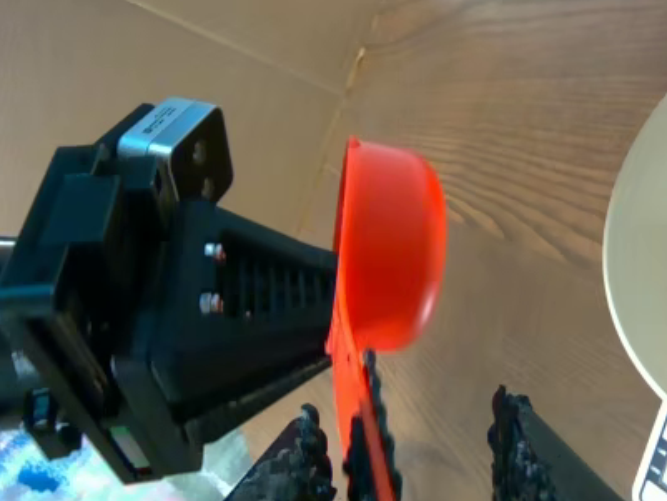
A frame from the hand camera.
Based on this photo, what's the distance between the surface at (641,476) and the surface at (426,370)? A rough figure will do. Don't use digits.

twenty-four centimetres

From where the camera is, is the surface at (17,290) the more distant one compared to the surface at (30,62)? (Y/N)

N

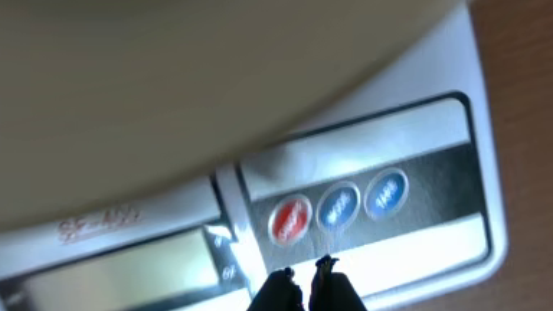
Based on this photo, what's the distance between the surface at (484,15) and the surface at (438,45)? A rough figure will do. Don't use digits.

three centimetres

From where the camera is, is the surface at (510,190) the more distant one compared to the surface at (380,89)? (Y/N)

Y

